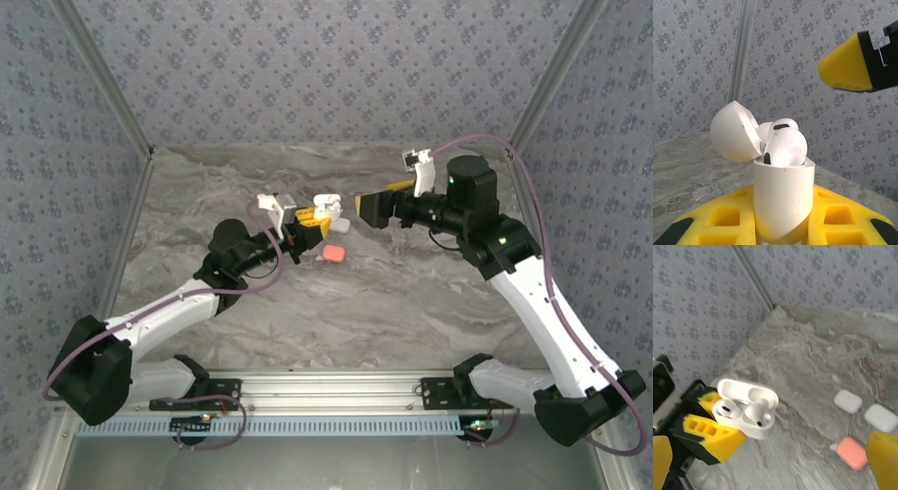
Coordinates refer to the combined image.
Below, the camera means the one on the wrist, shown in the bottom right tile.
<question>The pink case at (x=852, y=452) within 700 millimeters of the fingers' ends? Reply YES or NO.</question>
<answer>YES.</answer>
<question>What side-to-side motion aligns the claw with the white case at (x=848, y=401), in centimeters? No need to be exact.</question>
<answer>right by 18</answer>
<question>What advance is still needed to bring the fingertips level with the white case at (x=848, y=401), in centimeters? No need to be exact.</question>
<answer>30</answer>
